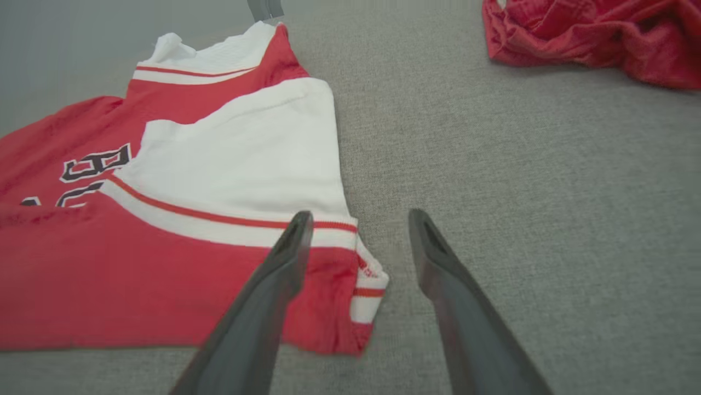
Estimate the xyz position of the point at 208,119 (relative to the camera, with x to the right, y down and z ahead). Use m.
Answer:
(-0.100, -0.053, 0.189)

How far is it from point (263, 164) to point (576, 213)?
162 mm

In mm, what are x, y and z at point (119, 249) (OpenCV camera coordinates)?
(-126, 30, 144)

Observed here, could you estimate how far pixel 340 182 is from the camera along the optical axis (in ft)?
0.48

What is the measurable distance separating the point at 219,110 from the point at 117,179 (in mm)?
78

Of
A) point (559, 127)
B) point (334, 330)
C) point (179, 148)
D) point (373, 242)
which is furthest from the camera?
point (179, 148)

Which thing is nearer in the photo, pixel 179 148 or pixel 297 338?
pixel 297 338

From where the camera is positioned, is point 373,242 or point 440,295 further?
point 373,242

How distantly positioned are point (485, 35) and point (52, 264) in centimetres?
34.0

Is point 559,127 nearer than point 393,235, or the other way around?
point 393,235

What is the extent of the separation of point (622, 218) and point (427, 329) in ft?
0.34

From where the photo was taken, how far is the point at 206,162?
165 millimetres

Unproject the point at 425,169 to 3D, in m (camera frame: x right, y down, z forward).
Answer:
(0.042, -0.015, 0.150)

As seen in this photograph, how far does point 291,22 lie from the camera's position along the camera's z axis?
0.31 m

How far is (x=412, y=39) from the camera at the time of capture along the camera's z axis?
235 mm

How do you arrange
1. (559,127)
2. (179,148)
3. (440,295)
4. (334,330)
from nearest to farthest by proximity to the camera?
(440,295) → (334,330) → (559,127) → (179,148)

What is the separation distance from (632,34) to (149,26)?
885mm

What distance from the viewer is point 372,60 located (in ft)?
0.73

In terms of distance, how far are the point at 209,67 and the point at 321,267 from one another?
0.696 ft

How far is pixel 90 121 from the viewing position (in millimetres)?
218

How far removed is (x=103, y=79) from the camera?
1.054 ft

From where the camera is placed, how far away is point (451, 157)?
0.499ft

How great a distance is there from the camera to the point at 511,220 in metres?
0.13
